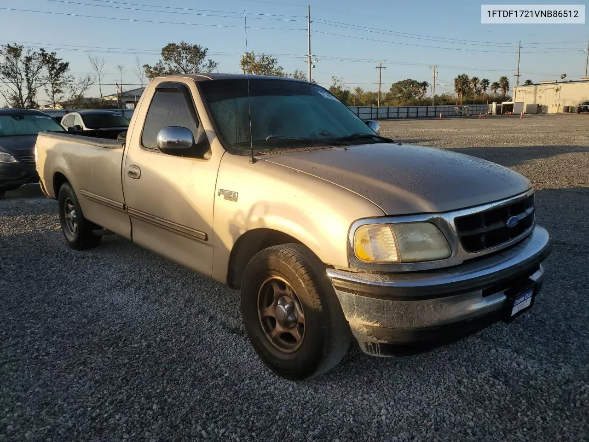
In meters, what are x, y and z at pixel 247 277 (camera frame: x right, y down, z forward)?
(-0.29, 0.35, 2.83)

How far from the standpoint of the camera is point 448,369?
2.84m

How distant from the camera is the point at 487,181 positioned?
2697 millimetres

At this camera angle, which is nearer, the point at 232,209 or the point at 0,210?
the point at 232,209

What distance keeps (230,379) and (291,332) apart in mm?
482

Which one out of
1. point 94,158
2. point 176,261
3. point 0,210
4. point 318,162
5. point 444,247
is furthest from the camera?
point 0,210

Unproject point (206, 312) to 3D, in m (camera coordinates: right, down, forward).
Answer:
(-0.72, 0.75, 3.71)

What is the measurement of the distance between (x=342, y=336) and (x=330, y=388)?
418 millimetres

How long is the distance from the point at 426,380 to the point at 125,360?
6.27ft

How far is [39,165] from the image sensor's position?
5.91 meters

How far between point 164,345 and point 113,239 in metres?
3.12

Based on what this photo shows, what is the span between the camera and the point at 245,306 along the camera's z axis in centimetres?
291

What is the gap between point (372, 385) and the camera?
2709mm

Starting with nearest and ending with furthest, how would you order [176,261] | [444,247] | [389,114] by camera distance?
[444,247] → [176,261] → [389,114]

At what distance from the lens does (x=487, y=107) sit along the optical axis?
75.2m

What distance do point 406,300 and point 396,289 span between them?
0.08 meters

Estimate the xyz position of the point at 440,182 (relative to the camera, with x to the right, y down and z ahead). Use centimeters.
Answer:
(82, -22, 255)

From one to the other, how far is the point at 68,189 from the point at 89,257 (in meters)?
0.84

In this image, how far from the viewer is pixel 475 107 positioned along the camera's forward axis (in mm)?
74375

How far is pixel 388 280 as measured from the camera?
2229mm

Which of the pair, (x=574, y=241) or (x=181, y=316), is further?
(x=574, y=241)

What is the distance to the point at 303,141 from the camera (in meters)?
3.37

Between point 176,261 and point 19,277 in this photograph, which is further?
point 19,277
